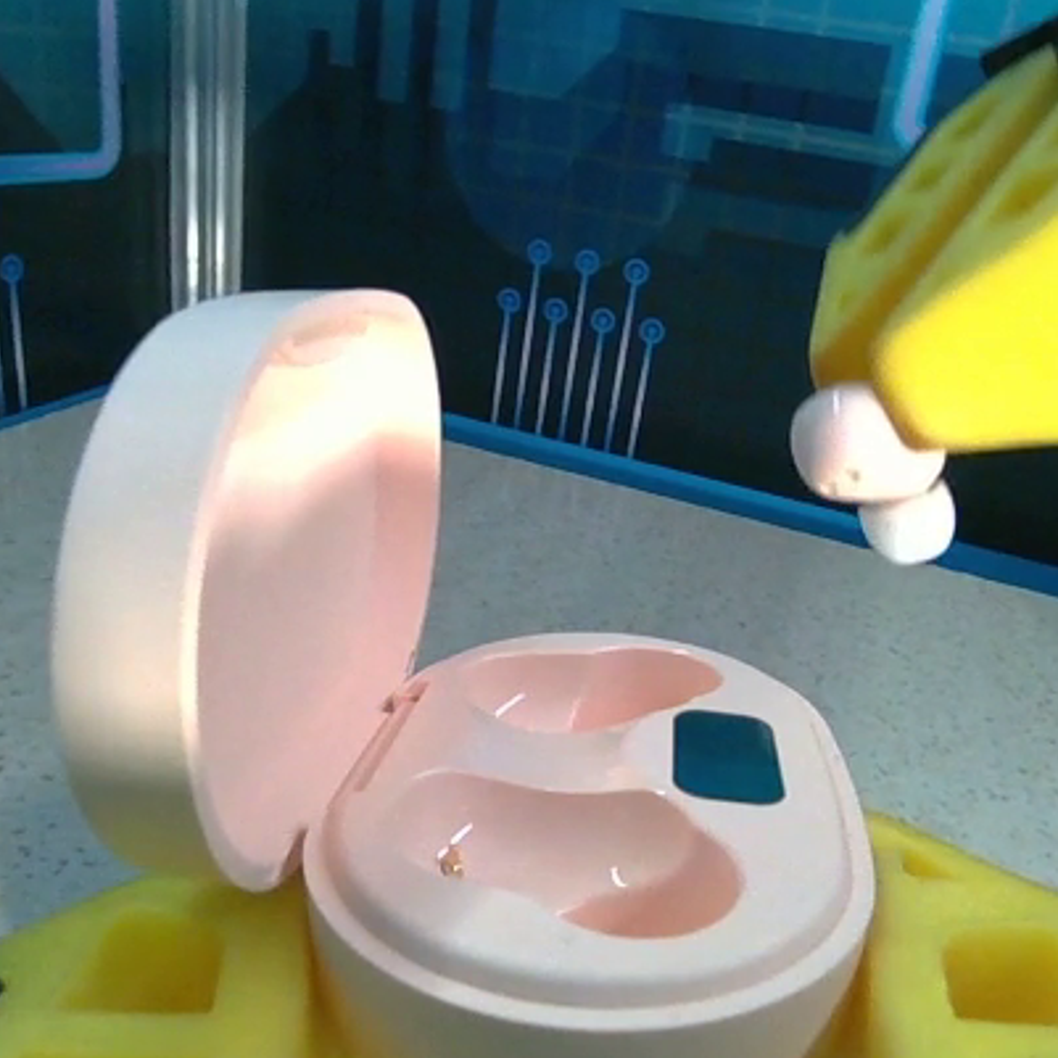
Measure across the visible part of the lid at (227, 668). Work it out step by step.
Actual size ~ 3.6 cm
Edge pixels: (193, 874), (290, 294)
Apparent size = sqrt((290 - 193)**2 + (874 - 294)**2) = 588 px
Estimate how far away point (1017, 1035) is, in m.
0.06
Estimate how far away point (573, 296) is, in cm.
74.1
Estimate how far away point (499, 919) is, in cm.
6.0
